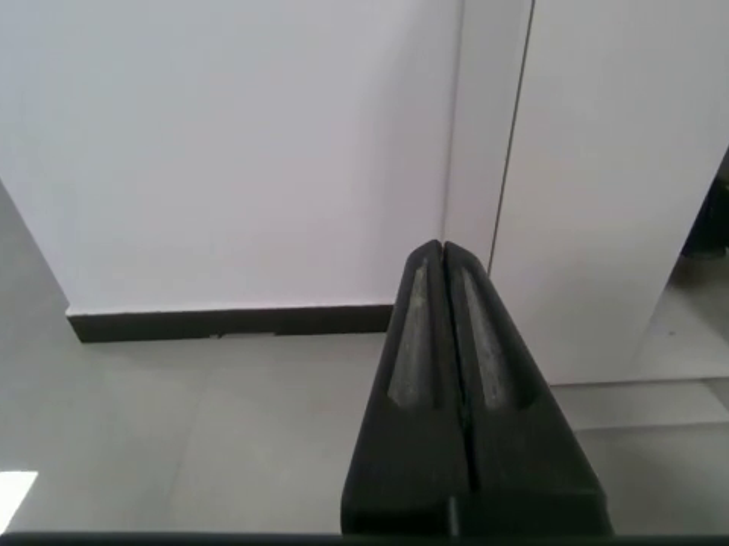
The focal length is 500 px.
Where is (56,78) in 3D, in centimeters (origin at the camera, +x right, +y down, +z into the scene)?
(-29.7, -18.9, 50.5)

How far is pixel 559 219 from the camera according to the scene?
399mm

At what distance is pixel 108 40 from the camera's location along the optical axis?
0.484 meters

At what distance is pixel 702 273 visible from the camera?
2.027 ft

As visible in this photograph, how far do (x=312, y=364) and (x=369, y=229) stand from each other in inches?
7.63

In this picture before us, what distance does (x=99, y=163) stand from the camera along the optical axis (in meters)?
0.556

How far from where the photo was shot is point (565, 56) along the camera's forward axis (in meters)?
0.325

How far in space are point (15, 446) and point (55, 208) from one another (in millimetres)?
269

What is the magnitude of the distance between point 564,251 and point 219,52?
37.2cm

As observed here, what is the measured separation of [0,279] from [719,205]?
3.190ft

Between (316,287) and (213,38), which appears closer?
(213,38)

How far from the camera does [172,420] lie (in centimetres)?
59.7

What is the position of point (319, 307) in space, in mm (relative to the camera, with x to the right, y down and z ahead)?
(-59, 47, 674)

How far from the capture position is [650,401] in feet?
1.922

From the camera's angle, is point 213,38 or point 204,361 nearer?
point 213,38

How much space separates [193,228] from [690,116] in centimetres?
51.3

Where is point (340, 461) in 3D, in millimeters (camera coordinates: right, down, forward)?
(-26, 210, 551)

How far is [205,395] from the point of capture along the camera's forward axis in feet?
2.049

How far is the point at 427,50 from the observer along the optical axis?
490 mm

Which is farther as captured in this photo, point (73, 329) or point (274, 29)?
point (73, 329)

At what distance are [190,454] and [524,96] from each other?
49.7cm
